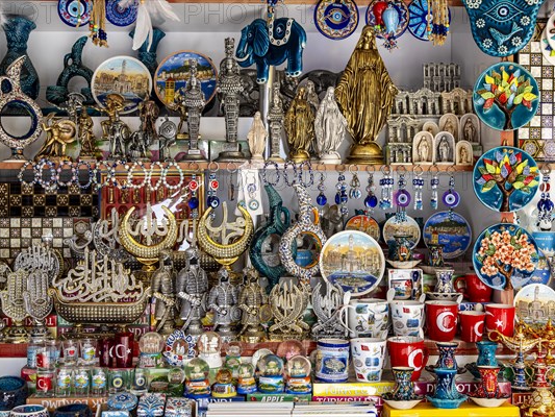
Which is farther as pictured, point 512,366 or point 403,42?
point 403,42

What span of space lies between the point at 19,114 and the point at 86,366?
1038 millimetres

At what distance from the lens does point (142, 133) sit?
2.91 meters

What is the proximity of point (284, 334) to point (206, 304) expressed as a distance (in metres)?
0.30

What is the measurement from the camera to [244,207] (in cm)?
294

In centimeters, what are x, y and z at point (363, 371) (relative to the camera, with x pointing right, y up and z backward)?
(29, -55, -269)

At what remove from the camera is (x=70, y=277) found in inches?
112

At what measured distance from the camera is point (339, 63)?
3296 millimetres

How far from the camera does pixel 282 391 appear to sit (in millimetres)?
2664

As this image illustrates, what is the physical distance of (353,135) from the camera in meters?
2.97

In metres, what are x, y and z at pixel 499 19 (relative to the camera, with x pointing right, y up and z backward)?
(0.78, 0.67, -2.83)

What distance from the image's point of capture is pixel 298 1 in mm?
2849

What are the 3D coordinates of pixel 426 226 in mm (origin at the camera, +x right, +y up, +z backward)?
(588, -72, -3160)

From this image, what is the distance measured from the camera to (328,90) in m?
2.92

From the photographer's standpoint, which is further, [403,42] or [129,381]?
[403,42]

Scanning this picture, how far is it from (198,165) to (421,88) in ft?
3.18

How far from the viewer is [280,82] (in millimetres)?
3102

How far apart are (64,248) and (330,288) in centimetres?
101

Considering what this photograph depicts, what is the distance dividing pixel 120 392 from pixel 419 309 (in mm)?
1058

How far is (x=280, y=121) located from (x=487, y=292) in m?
0.99
